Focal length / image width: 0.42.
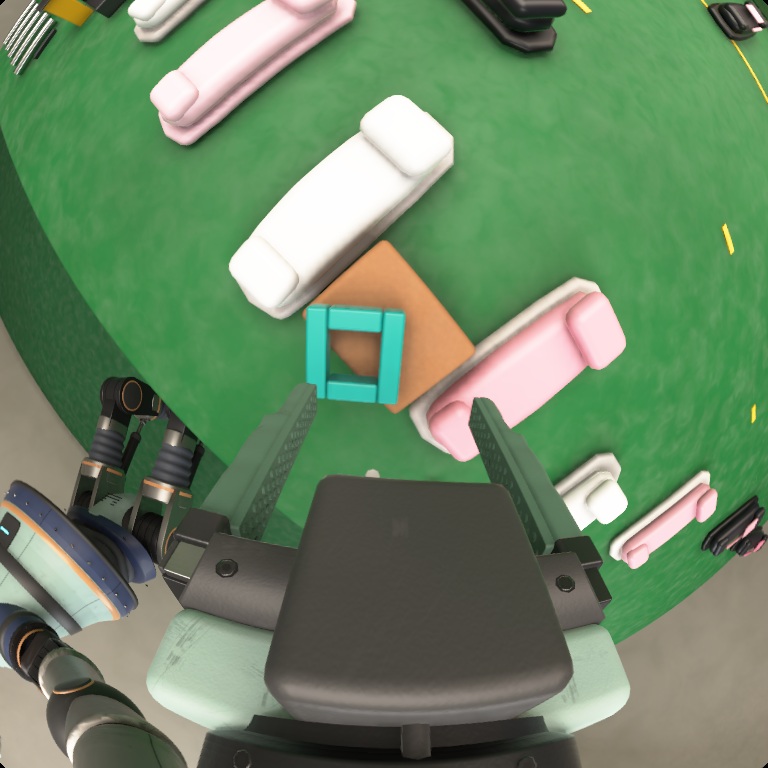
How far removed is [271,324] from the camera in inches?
14.05

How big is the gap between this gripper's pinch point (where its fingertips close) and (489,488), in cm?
12.1

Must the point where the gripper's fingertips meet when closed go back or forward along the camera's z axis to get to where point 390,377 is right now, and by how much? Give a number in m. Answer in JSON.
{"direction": "forward", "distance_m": 0.100}

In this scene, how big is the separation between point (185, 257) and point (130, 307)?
123mm

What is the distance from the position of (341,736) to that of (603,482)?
1.554 feet

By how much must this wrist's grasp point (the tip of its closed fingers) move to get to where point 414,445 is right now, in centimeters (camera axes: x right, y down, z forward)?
(3.4, 6.8, 24.3)

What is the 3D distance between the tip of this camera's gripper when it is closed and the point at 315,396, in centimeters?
4.1

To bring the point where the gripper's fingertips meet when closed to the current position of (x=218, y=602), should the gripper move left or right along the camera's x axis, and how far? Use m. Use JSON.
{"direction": "left", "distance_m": 0.034}

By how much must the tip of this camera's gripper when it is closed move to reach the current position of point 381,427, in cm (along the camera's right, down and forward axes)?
(-0.9, 4.3, 23.4)

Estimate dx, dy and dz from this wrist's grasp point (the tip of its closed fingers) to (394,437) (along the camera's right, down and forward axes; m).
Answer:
(0.008, 0.057, 0.239)

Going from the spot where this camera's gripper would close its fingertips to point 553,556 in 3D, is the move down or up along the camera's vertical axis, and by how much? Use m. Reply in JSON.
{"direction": "down", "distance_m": 0.027}

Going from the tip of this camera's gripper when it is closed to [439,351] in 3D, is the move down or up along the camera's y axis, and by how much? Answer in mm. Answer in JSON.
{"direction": "up", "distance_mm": 39}

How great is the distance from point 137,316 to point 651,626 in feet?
11.462

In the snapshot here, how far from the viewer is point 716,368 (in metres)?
0.352

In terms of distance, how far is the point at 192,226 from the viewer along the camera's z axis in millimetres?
312

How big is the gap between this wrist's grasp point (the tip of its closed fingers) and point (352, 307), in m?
0.118

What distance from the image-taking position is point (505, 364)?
0.312 meters

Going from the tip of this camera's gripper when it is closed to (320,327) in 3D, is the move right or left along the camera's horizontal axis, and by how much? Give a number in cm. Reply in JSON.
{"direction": "left", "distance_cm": 5.6}

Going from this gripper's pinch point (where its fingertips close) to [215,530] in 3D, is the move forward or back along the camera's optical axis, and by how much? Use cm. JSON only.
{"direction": "back", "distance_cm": 10.2}

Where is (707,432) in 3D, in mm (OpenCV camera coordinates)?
(624, 94, 399)
